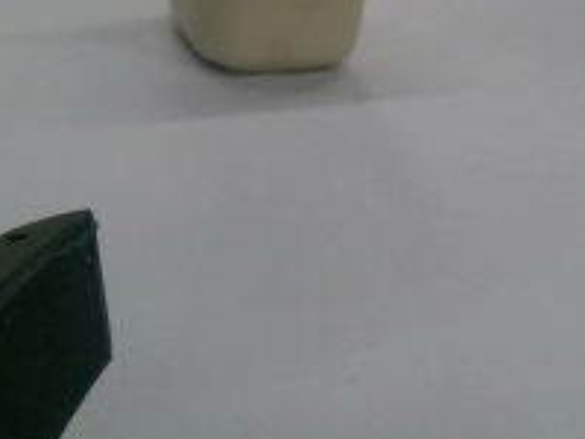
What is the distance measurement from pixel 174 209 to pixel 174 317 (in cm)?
4.9

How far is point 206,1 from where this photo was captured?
0.911 feet

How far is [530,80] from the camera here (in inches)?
13.75

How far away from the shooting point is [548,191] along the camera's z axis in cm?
26.4

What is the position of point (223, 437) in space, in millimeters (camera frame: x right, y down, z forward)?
(-17, 54, 159)

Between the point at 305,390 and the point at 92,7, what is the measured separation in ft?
0.83

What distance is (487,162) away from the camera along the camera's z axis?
0.28 m

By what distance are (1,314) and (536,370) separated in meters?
0.16

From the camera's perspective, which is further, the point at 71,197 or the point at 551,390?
the point at 71,197

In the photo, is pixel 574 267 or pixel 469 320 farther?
pixel 574 267

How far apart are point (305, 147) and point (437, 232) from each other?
67 millimetres

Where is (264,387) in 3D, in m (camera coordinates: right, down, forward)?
(-0.007, 0.045, 0.172)

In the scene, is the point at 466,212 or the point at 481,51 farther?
the point at 481,51

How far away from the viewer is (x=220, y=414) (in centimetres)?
16.4

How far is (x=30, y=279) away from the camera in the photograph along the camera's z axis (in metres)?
0.08

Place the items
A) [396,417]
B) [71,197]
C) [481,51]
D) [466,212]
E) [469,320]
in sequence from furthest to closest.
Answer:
1. [481,51]
2. [466,212]
3. [71,197]
4. [469,320]
5. [396,417]

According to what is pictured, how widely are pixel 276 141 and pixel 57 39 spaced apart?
12.3cm

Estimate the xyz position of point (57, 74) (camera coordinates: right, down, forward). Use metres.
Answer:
(-0.100, -0.062, 0.283)

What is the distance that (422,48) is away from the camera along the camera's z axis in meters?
0.36

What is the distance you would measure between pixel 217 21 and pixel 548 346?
190 mm

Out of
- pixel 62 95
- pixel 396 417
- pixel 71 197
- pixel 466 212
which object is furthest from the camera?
pixel 62 95

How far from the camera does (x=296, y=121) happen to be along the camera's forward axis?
27.9 centimetres

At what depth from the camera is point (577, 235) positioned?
242mm
